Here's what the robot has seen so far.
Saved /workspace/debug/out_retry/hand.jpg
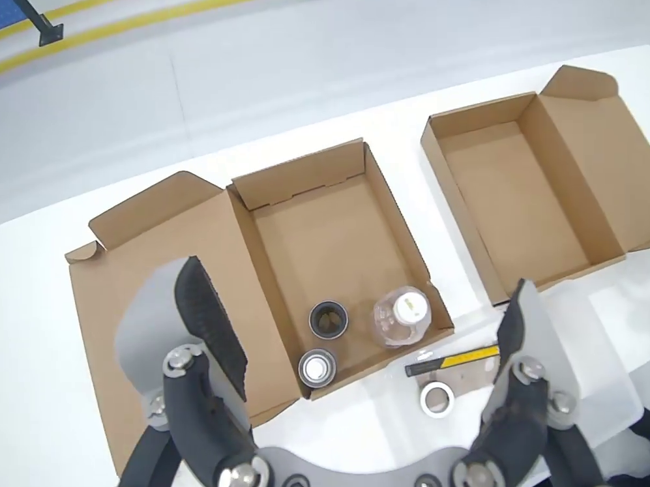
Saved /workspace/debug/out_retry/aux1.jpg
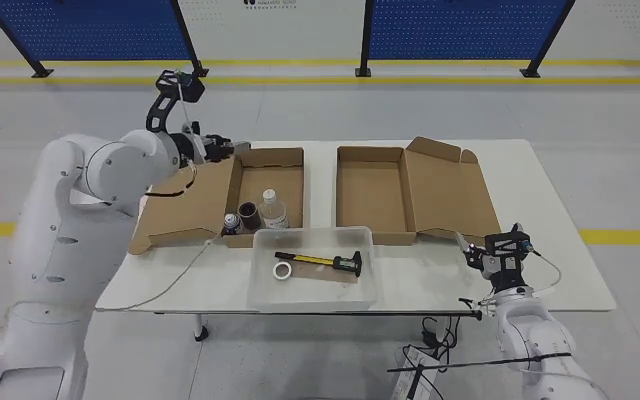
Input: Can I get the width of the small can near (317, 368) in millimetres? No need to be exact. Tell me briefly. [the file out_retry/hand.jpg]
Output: I'd put it at 43 mm.
